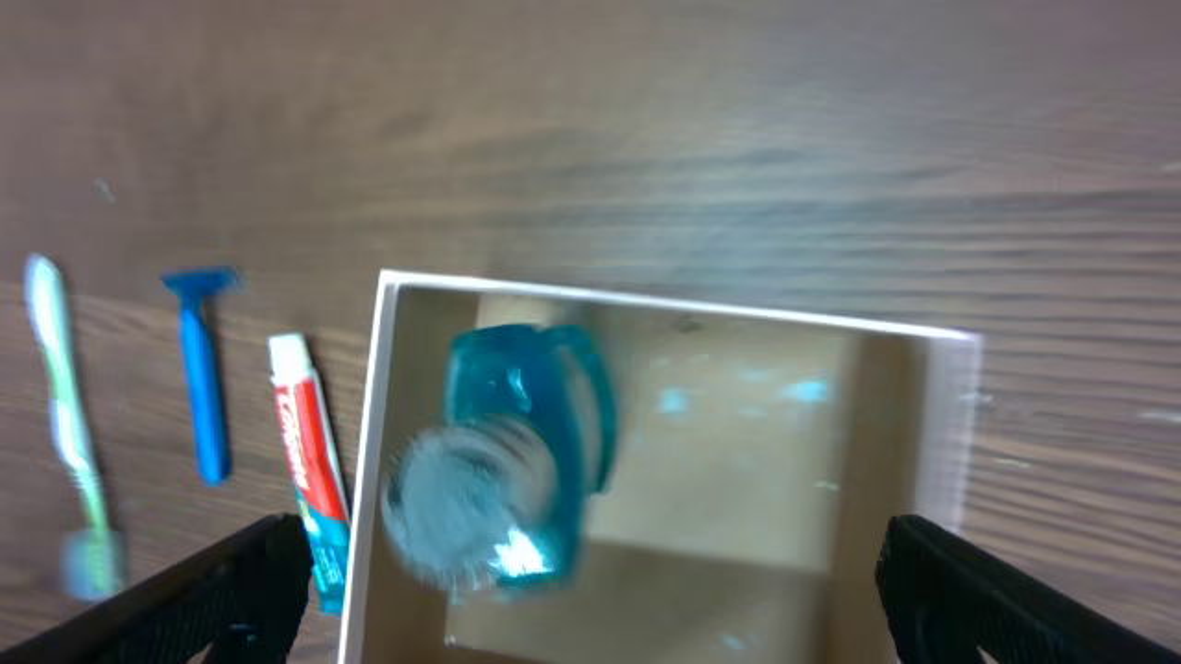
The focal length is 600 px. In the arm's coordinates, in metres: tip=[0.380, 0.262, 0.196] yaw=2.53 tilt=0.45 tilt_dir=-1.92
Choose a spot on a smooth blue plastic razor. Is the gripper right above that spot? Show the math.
Smooth blue plastic razor: at (194, 284)
Going straight down, the gripper lands at: (636, 403)
Gap right in the picture ≈ -0.233 m
Gap up in the picture ≈ 0.057 m
Picture right, in the arm's axes = (cos(yaw), sin(yaw)) = (cos(2.53), sin(2.53)) = (-0.819, 0.574)
Picture up, in the arm's axes = (-sin(yaw), cos(yaw)) = (-0.574, -0.819)
Move = gap right * picture right + gap up * picture up = -0.233 * (-0.819, 0.574) + 0.057 * (-0.574, -0.819) = (0.158, -0.180) m
New position = tip + move = (0.380, 0.262) + (0.158, -0.180) = (0.538, 0.082) m
Length of the move = sqrt(0.158^2 + (-0.180)^2) = 0.240 m
Lined up (within 0.02 m)? 0.240 >= 0.02, so no
